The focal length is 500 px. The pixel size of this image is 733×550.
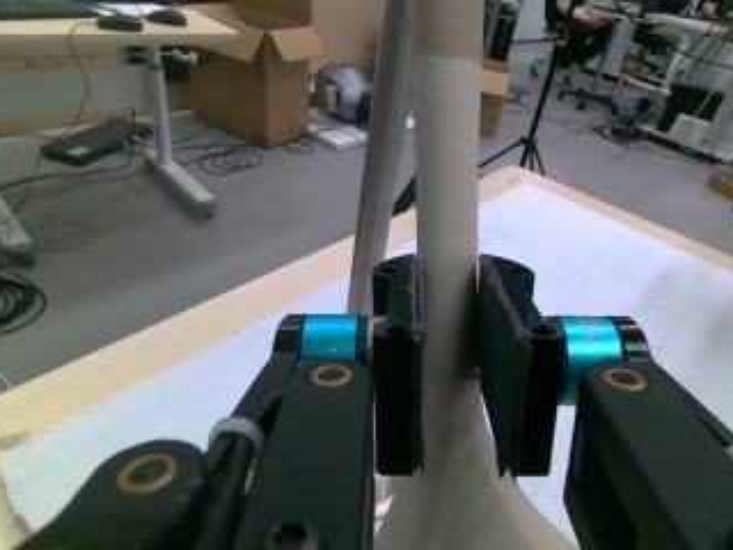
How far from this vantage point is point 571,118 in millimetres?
3618

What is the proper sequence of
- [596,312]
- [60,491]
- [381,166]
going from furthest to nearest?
[596,312]
[60,491]
[381,166]

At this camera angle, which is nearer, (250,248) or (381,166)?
(381,166)

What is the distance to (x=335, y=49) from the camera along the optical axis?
3.209 meters

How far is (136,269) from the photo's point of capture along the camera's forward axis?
5.101 feet

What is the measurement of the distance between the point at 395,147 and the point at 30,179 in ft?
6.863

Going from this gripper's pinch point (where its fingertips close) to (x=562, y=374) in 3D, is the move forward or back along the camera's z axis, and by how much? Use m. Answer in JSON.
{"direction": "back", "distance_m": 0.036}

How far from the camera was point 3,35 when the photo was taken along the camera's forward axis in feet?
3.843

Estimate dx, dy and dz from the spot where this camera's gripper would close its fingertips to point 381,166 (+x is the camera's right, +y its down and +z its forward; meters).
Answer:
(-0.010, -0.063, 0.140)

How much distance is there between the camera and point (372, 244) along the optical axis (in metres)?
0.281

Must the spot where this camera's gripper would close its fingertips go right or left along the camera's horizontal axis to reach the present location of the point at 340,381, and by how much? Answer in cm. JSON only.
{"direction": "left", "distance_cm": 2.1}

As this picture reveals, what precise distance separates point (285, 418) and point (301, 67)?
2.503 meters

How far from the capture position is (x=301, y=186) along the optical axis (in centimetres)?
213.1

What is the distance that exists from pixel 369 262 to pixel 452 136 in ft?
0.640

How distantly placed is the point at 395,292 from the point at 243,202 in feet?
6.397

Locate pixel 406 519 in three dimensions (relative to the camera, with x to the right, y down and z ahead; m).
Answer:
(0.009, 0.055, 0.112)

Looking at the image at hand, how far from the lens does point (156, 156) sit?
2005mm

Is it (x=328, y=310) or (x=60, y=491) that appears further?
(x=328, y=310)

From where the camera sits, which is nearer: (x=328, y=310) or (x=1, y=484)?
(x=1, y=484)

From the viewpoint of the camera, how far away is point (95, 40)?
1.264 metres

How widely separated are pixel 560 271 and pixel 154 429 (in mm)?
495

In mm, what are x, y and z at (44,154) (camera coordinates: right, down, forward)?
(-1275, -479, 2058)

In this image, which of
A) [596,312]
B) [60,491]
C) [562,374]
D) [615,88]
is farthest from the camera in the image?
[615,88]

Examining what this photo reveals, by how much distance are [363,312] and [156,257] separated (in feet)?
4.782

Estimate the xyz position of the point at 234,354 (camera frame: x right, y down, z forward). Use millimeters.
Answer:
(-117, 71, 453)

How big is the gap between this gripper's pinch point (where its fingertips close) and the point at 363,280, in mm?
184

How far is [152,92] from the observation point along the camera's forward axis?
1.831 metres
